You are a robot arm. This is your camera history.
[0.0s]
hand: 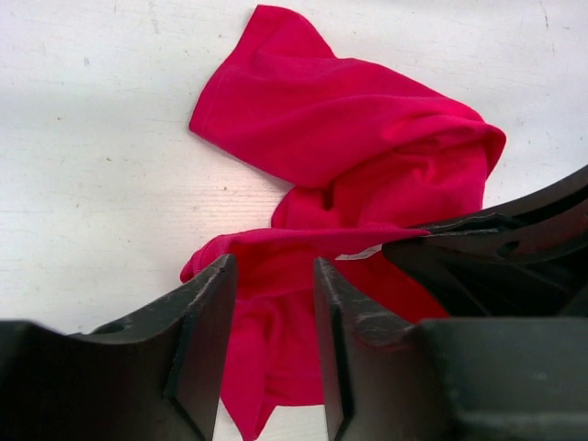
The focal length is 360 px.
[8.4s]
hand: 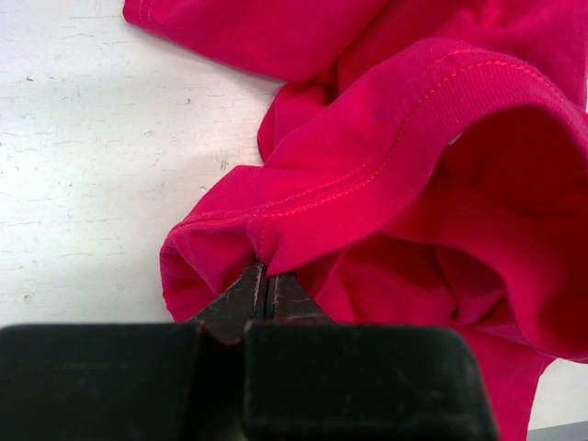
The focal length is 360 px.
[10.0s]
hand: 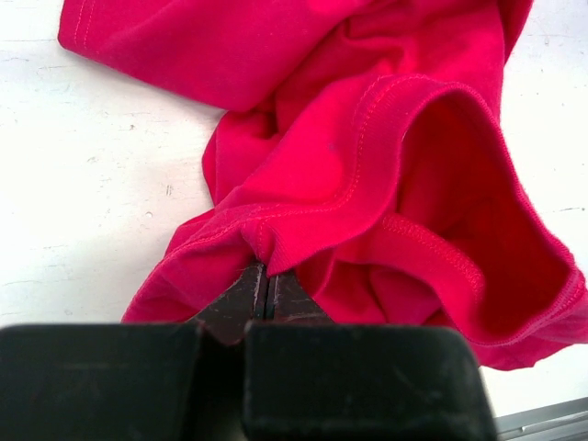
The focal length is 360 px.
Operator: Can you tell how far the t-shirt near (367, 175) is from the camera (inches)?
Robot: It's about 5.0 inches away.
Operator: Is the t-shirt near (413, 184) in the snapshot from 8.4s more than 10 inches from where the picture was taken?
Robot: No
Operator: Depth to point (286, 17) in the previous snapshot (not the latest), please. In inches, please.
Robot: Maybe 7.2 inches.
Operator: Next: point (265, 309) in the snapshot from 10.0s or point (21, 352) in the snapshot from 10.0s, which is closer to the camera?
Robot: Point (21, 352) in the snapshot from 10.0s is in front.
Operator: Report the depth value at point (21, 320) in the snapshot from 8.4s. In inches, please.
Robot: 8.5 inches or so.
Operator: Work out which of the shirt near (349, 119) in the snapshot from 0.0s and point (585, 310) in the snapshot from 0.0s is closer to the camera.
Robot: Going with point (585, 310) in the snapshot from 0.0s.
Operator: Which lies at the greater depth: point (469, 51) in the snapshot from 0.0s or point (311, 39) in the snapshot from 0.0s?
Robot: Point (469, 51) in the snapshot from 0.0s lies farther out.
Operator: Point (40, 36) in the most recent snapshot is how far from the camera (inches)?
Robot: 8.5 inches from the camera.
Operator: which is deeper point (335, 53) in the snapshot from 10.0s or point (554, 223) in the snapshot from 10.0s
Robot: It would be point (554, 223) in the snapshot from 10.0s.
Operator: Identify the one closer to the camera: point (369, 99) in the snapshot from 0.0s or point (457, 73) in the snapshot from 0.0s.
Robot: That would be point (369, 99) in the snapshot from 0.0s.
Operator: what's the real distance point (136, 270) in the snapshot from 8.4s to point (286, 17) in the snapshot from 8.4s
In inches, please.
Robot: roughly 6.6 inches
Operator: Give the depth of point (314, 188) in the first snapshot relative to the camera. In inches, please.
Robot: Approximately 12.2 inches.
